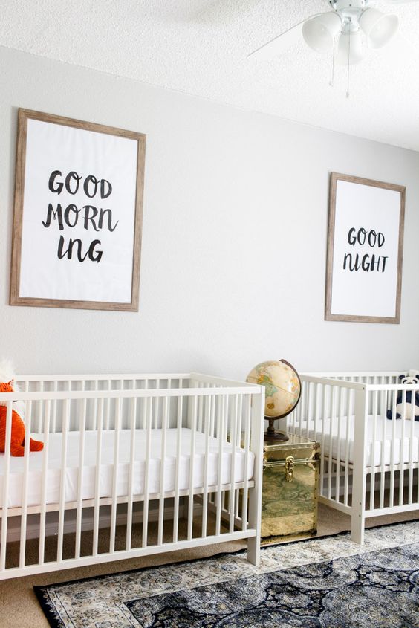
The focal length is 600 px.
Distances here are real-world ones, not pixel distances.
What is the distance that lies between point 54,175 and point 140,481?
1.43 meters

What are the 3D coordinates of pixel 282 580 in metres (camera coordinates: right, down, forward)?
(0.28, 1.01, 2.27)

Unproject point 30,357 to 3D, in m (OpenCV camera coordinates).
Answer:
(-0.81, 0.20, 2.70)

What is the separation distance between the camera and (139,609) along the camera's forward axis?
6.57 feet

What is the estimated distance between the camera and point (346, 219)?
362cm

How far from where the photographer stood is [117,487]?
7.17ft

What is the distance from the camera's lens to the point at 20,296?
2.65m

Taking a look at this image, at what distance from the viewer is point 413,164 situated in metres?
3.91

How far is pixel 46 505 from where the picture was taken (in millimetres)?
2055

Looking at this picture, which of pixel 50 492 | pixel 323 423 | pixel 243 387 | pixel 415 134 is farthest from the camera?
pixel 415 134

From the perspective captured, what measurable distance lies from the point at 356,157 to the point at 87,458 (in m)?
2.48

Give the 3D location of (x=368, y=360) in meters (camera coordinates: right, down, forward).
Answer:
(1.00, 0.29, 3.76)

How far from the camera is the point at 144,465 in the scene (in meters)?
2.23

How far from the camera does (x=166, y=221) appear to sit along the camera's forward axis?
3.04 metres

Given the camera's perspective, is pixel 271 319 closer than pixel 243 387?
No

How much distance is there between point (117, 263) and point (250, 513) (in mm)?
1310

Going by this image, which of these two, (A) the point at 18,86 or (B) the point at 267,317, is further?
(B) the point at 267,317

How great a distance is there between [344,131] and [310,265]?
0.84m

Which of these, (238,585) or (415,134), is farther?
(415,134)

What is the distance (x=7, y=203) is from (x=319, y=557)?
80.3 inches

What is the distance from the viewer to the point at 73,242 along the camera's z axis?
110 inches

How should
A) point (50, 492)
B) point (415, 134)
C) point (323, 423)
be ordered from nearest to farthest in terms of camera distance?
1. point (50, 492)
2. point (323, 423)
3. point (415, 134)

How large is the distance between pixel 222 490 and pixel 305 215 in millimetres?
1751
